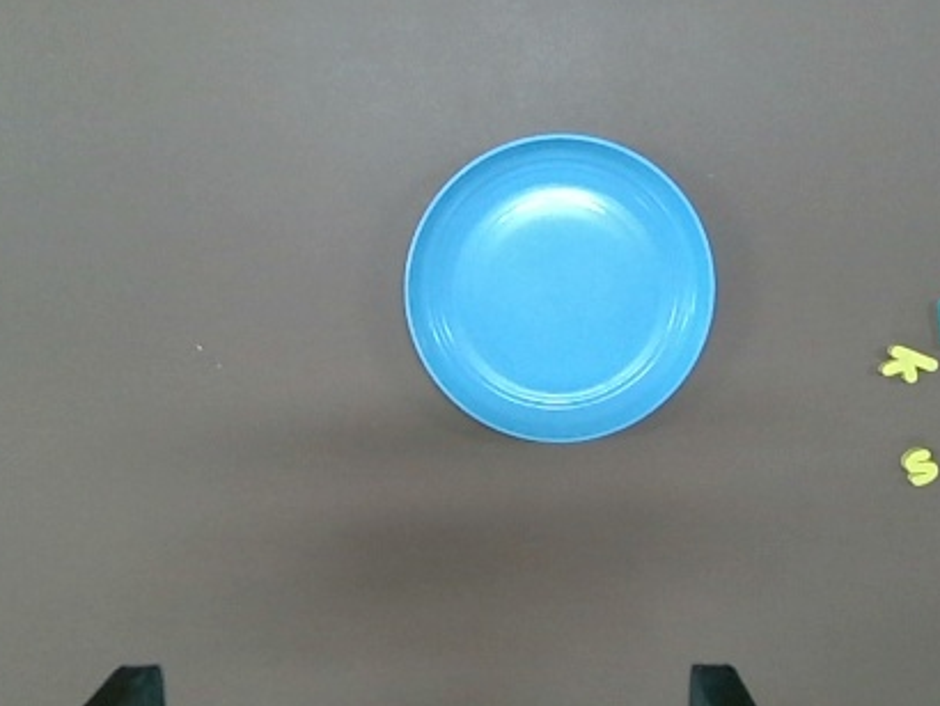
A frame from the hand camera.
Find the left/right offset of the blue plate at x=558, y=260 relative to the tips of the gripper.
2.2 in to the right
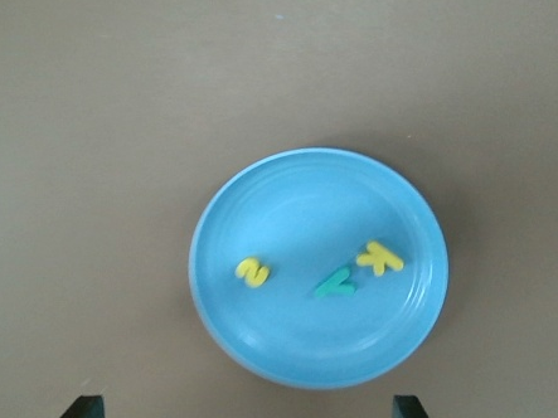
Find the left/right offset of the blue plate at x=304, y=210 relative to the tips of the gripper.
1.1 in to the right
